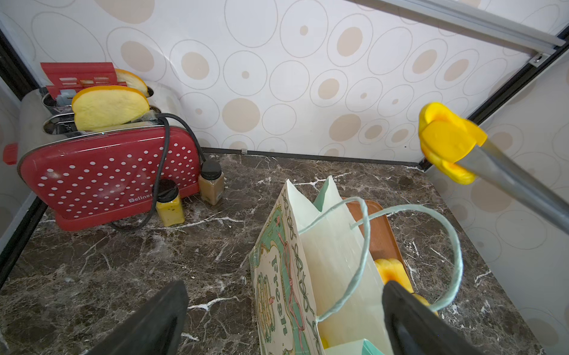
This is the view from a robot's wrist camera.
What's the z-distance of the red toaster at (105, 173) from the camera?
Options: 565 mm | 978 mm | 327 mm
=> 327 mm
Along the viewing direction, how far away is the spot at pixel (423, 318)?
Options: 71 mm | 120 mm
=> 71 mm
Report the depth value at the spot at pixel (205, 310).
Options: 368 mm | 619 mm
=> 368 mm
What depth would a depth sensor at the camera report for the spot at pixel (133, 199)?
Options: 205 mm | 105 mm | 397 mm
=> 397 mm
Which is farther from the spot the photo was taken from, the spot at pixel (120, 245) or the spot at pixel (68, 142)?
Options: the spot at pixel (68, 142) | the spot at pixel (120, 245)
=> the spot at pixel (120, 245)
How much distance separates the camera from the spot at pixel (428, 130)?
Options: 313 mm | 198 mm | 125 mm | 496 mm
=> 313 mm
So how far is the red toaster at (105, 173) from the spot at pixel (120, 245)?
Options: 285 mm | 152 mm | 81 mm | 43 mm
=> 152 mm
